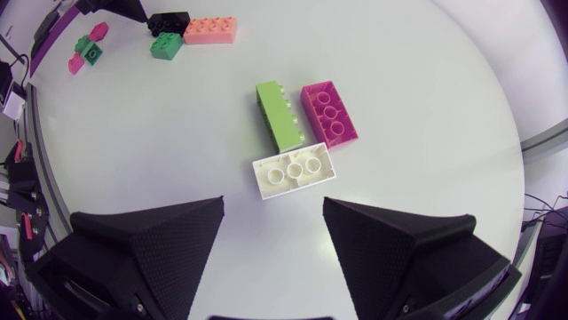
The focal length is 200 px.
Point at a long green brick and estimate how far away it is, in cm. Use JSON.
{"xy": [280, 120], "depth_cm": 16.2}
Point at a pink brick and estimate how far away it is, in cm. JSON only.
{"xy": [208, 30], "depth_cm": 20.3}
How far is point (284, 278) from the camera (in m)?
0.156
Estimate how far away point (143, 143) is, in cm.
18.2
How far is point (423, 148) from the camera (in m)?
0.197
